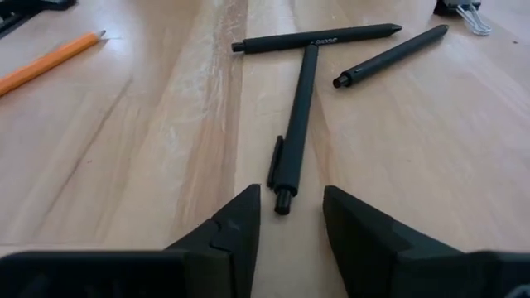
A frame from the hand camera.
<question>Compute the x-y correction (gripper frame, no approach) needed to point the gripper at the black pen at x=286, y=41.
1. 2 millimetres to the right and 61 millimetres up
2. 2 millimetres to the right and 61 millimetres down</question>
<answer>1.</answer>
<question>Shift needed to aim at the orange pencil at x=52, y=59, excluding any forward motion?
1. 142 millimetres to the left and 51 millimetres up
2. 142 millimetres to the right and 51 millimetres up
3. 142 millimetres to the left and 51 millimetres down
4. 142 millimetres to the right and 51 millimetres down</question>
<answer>1.</answer>
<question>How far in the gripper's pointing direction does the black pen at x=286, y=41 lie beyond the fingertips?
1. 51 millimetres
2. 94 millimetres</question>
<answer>2.</answer>
